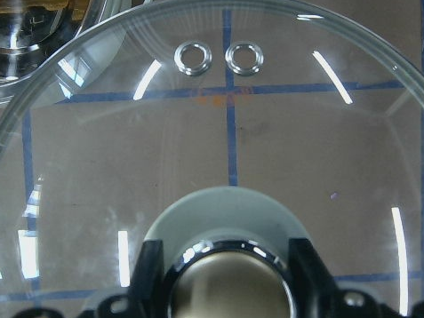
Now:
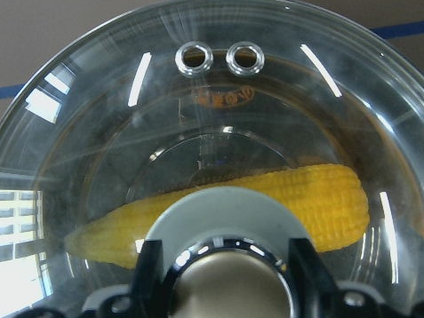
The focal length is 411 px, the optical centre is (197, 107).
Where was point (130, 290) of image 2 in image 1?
on the gripper
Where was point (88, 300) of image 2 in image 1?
on the gripper
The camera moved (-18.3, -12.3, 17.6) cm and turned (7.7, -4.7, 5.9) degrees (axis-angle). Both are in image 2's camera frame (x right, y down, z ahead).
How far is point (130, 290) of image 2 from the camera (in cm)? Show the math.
Same point in image 1: it moves with the camera, so can't triangulate
Depth ~ 10.9 cm
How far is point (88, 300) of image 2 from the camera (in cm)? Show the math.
Same point in image 1: it moves with the camera, so can't triangulate
Depth ~ 10.5 cm
